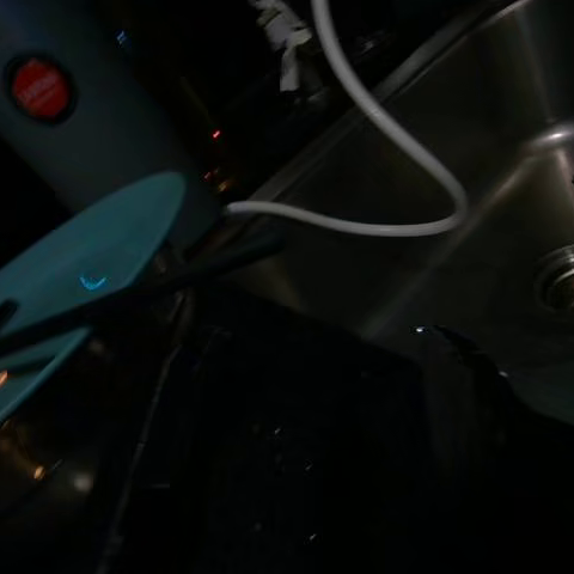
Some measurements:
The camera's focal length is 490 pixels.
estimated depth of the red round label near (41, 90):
34 centimeters.
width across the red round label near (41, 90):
4 centimeters.
